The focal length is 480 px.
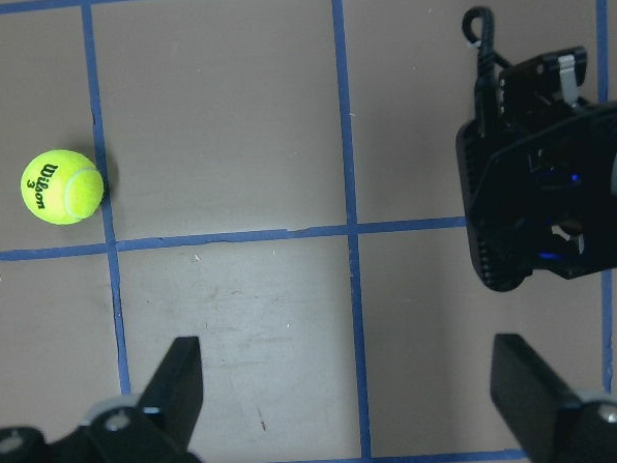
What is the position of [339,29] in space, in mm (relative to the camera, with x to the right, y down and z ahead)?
(28, -189, 451)

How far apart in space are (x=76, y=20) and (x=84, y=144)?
0.385 ft

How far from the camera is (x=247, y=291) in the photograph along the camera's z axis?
0.480 m

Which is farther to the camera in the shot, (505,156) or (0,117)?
(0,117)

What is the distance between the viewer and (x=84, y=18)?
1.508ft

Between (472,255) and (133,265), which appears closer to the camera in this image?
(472,255)

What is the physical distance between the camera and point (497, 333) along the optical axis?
0.474 m

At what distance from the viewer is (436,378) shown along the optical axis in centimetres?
48.1

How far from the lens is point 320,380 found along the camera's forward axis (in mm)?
486

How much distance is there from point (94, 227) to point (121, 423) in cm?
42.1

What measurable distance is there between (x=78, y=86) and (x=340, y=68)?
25.2cm

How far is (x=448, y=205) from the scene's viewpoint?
463 mm

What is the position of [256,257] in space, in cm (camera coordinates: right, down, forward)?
(-5.1, 2.5, 47.6)

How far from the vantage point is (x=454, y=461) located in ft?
1.601

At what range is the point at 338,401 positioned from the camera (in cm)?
48.7

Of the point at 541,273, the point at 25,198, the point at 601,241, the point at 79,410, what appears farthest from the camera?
the point at 79,410

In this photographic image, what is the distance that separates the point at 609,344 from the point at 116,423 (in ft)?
1.653

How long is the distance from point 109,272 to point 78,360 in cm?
9.8

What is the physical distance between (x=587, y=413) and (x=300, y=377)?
406 mm

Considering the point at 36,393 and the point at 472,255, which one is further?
the point at 36,393

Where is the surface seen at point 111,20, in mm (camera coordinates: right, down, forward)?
(-187, -201, 459)

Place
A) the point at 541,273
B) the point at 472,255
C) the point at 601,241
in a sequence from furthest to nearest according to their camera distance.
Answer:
the point at 541,273
the point at 472,255
the point at 601,241

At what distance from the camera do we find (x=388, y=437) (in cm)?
48.9
